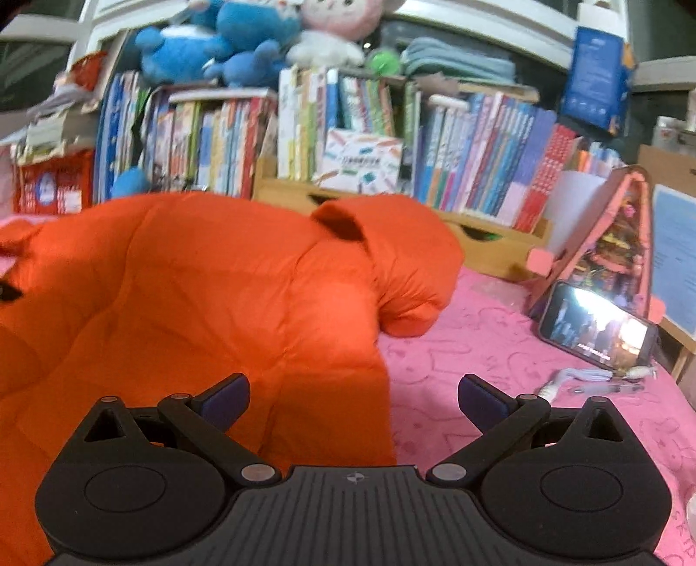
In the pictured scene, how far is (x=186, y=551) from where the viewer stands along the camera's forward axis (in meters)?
0.033

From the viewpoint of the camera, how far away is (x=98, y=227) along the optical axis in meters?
0.218

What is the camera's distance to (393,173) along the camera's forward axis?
1.520 feet

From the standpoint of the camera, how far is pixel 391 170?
0.462m

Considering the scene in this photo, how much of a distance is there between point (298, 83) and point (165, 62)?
0.261 m

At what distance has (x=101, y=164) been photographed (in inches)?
17.59

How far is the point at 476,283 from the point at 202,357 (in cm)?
39.0

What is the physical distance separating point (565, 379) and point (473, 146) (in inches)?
14.69

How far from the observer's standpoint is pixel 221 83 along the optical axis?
0.445 meters

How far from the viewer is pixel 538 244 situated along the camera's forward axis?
0.476 meters

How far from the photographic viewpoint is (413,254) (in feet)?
0.775

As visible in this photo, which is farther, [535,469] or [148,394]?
[148,394]

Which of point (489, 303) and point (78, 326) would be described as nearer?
point (78, 326)

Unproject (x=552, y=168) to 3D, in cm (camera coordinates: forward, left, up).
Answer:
(45.3, -33.8, 22.7)

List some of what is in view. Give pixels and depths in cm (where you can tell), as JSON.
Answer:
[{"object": "phone", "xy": [596, 327], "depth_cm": 30.9}, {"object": "cord", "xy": [587, 379]}]

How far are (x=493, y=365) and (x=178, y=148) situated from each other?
1.963 ft

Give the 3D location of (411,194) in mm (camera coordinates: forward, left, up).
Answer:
(497, -89, 170)

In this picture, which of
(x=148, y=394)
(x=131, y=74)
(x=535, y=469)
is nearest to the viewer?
(x=535, y=469)
